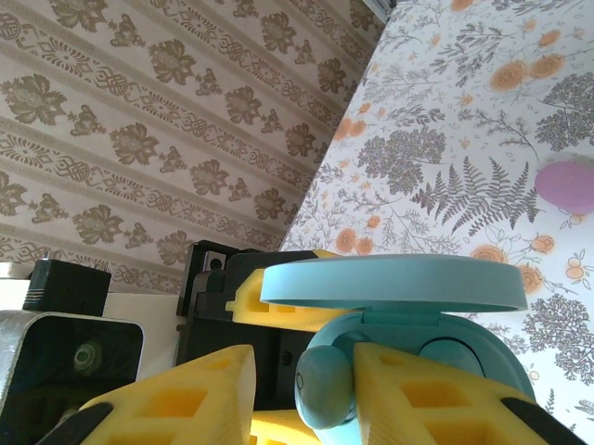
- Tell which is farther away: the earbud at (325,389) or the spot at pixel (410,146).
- the spot at pixel (410,146)
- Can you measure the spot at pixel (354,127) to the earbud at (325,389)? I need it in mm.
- 597 millimetres
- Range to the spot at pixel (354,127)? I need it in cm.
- 63.9 centimetres
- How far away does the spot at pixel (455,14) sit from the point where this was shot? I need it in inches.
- 21.5 inches
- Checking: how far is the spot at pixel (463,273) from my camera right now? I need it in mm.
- 63 millimetres
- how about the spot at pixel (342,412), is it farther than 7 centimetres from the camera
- yep
